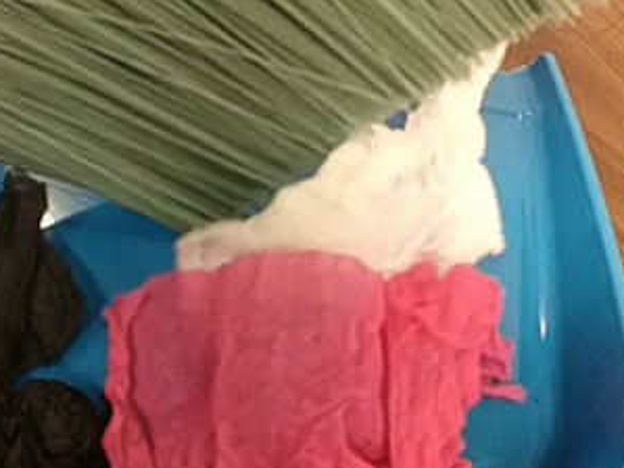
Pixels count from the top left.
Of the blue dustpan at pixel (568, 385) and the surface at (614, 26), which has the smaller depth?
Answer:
blue dustpan at pixel (568, 385)
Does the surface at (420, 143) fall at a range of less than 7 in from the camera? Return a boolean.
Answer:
true
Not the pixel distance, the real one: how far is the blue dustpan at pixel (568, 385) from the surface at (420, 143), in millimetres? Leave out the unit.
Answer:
50
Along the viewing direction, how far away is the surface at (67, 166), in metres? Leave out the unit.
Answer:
0.098
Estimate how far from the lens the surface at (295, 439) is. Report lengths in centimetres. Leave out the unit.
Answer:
9.3
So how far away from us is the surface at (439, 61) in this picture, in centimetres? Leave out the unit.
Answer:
8.8
